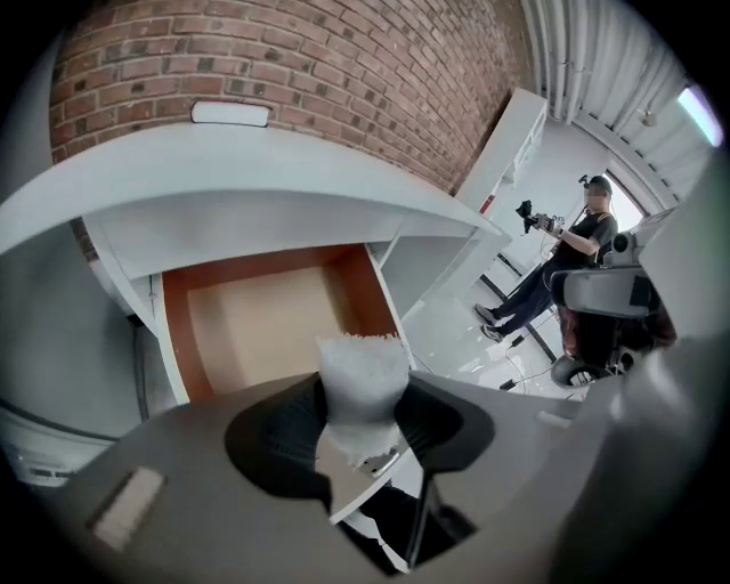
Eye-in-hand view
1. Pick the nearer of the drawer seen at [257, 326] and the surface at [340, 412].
surface at [340, 412]
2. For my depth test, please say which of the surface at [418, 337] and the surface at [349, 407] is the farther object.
surface at [418, 337]
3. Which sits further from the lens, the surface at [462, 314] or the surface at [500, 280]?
surface at [500, 280]
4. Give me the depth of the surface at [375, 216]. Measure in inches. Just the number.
7.5
